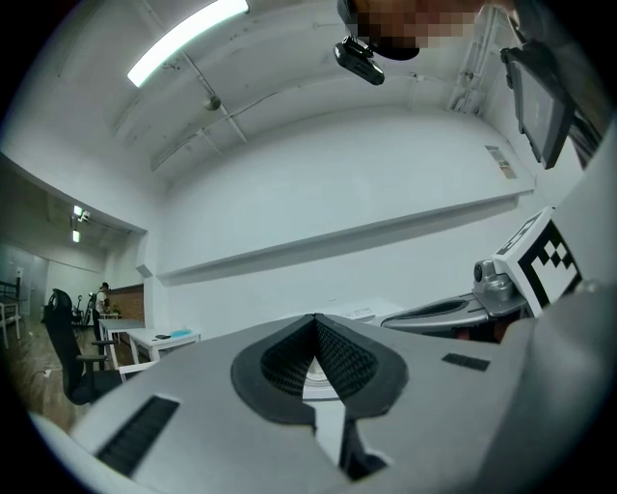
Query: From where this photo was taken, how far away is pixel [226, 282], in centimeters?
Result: Roughly 129.9 cm.
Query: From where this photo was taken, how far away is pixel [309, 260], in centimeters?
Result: Roughly 119.3 cm.
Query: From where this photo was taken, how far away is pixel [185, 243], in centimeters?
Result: Roughly 139.4 cm.
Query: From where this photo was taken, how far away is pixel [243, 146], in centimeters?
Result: Roughly 159.5 cm.
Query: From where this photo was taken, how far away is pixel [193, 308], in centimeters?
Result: Roughly 130.9 cm.
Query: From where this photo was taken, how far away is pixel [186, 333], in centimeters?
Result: Roughly 110.1 cm.
